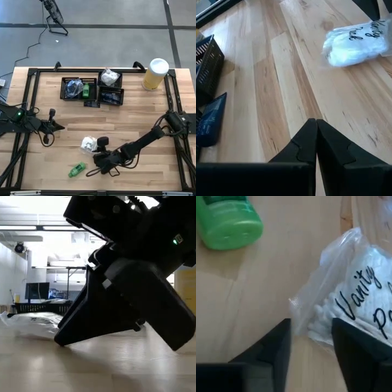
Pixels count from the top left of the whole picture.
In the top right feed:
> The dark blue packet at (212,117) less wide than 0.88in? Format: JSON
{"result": false}
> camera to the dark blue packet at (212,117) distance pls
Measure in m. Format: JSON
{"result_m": 0.270}
